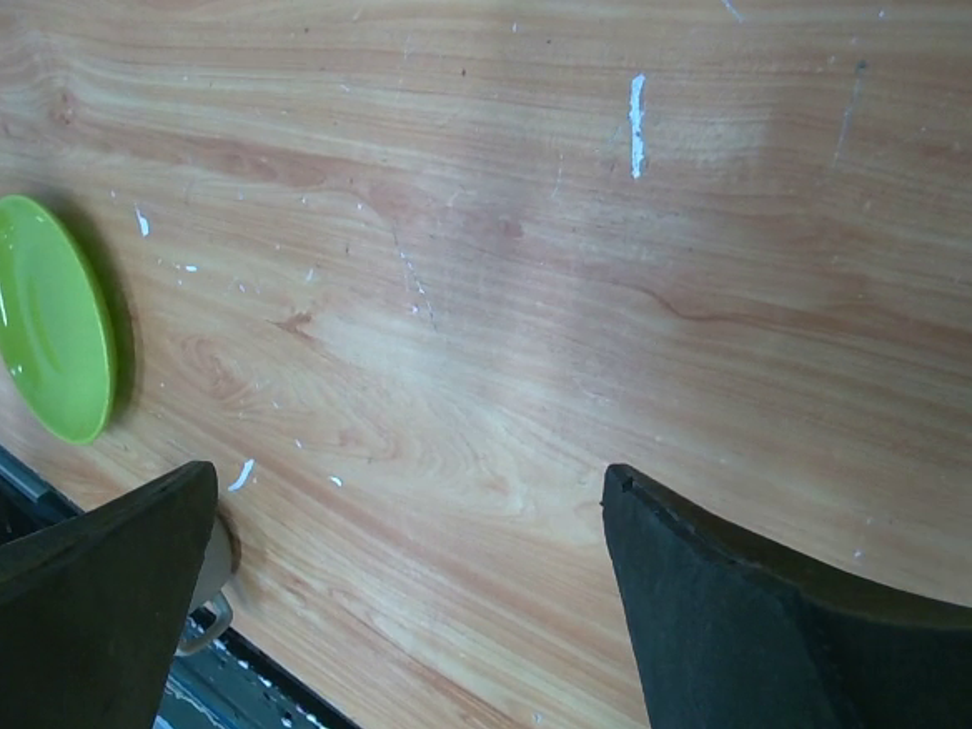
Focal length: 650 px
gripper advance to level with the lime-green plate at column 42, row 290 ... 0.226 metres
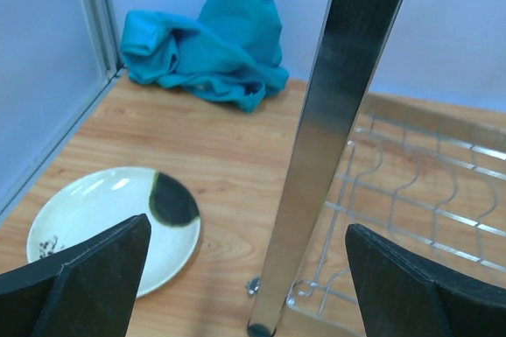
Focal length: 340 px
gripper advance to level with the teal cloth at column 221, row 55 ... 0.323 metres
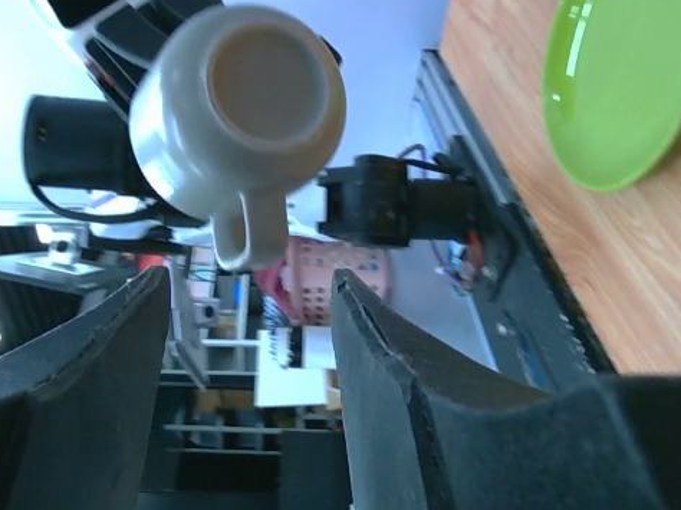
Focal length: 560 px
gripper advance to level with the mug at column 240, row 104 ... 0.044 metres
